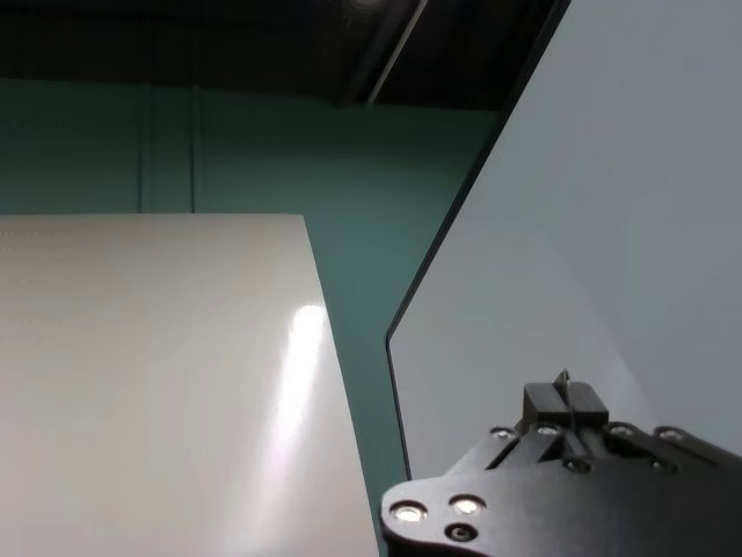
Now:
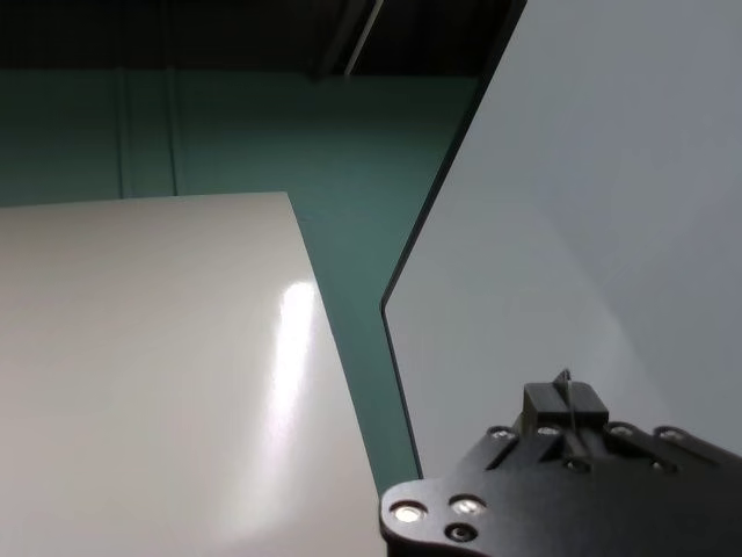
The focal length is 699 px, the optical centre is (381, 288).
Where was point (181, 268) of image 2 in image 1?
[192, 285]
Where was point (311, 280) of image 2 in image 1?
[320, 304]
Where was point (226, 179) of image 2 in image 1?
[244, 199]
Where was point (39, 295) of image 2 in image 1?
[51, 304]
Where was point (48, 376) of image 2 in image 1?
[52, 386]
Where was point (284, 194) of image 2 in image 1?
[300, 217]
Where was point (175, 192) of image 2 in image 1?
[193, 209]
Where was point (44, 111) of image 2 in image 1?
[70, 123]
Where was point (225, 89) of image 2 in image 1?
[249, 111]
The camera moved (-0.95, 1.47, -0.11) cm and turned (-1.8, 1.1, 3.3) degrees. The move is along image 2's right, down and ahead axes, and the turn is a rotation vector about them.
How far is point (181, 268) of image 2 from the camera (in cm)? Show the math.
Same point in image 1: (192, 285)
Lens distortion: small
Without the rotation = (192, 285) rotated by (1.8, -1.1, -3.3) degrees = (177, 274)
Parallax in y = 274 - 268 = 6 px, too small to triangulate
Depth by eye ≈ 158.8 cm
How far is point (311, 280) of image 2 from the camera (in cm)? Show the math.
Same point in image 1: (320, 304)
Lens distortion: small
Without the rotation = (320, 304) rotated by (1.8, -1.1, -3.3) degrees = (307, 286)
Parallax in y = 286 - 280 = 6 px, too small to triangulate
Depth by eye ≈ 164.4 cm
